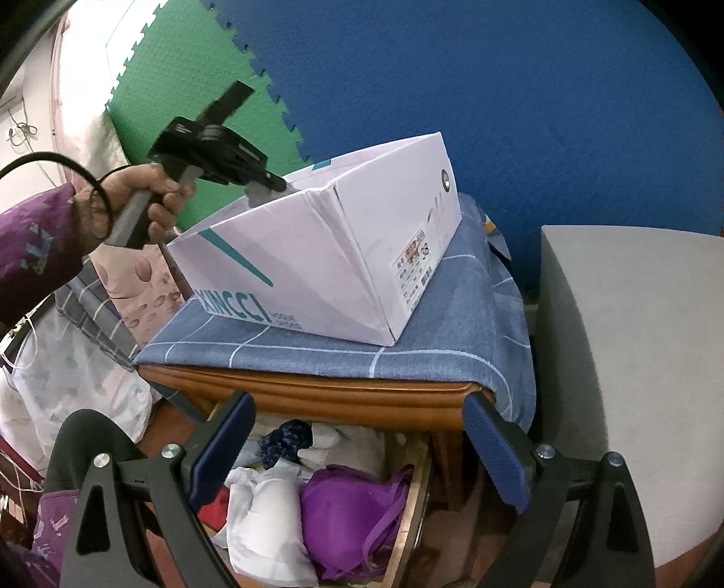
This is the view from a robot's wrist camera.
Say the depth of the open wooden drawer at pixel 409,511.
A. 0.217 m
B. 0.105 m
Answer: A.
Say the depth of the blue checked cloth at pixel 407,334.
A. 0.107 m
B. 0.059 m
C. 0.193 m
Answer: C.
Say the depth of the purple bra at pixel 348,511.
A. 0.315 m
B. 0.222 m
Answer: B.
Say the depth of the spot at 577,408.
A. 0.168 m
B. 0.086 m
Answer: A.
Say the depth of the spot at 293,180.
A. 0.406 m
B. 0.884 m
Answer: A.
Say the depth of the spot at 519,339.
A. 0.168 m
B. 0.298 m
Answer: B.
